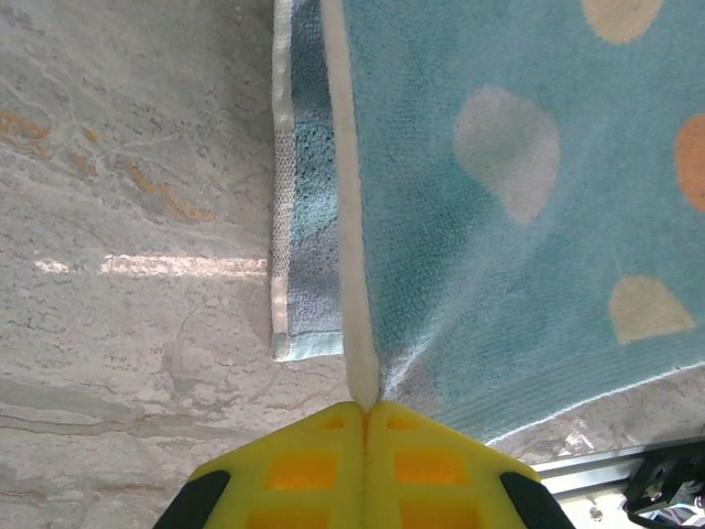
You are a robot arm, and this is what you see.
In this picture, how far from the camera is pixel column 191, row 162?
5.7 inches
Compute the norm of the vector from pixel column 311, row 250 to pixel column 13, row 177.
3.9 inches
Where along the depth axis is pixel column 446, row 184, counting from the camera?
5.2 inches
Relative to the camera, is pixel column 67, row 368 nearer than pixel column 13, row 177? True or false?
false
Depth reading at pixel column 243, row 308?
6.9 inches
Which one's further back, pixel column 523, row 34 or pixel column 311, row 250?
pixel column 311, row 250
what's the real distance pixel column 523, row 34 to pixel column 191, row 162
4.6 inches
